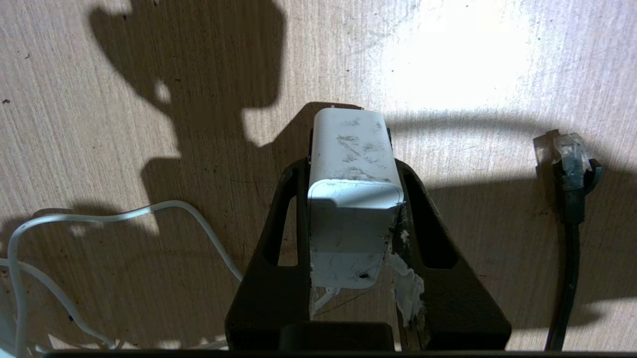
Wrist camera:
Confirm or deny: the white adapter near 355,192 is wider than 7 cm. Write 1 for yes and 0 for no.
0
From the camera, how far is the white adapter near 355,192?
9.8 cm
